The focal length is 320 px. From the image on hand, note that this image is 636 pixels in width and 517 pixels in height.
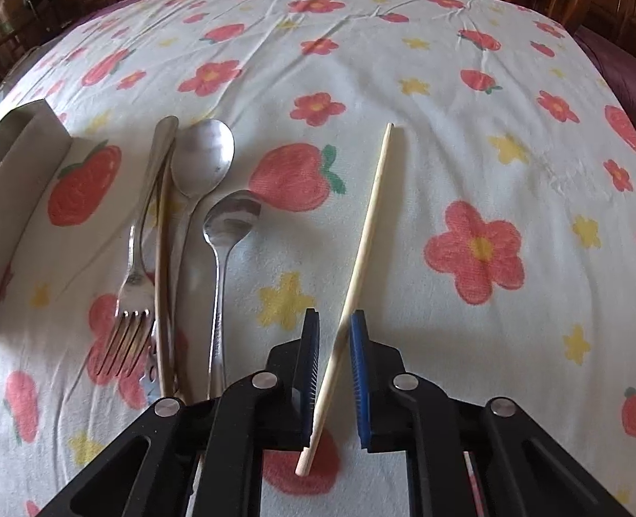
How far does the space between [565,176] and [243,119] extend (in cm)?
22.8

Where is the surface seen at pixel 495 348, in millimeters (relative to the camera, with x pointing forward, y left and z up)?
(124, -81, -42)

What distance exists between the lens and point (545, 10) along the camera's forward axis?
0.38m

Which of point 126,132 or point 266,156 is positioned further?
point 126,132

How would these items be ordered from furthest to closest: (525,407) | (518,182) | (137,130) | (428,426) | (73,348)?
(137,130) > (518,182) > (73,348) > (525,407) > (428,426)

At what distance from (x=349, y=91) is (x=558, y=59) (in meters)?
0.29

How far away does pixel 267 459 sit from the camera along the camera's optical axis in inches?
4.43

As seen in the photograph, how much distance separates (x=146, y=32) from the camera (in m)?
0.31

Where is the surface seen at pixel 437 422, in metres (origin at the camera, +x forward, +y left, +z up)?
(0.063, -0.027, -0.039)

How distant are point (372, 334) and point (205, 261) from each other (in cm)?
8.9

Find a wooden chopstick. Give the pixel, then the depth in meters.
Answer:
[362, 256], 0.147 meters

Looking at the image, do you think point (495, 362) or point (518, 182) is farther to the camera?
point (518, 182)

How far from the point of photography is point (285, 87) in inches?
8.28

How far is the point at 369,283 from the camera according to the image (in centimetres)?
14.3

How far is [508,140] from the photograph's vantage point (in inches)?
6.95

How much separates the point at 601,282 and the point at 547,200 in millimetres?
62

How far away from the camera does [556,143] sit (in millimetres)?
175

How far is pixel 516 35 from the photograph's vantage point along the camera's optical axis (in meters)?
0.26
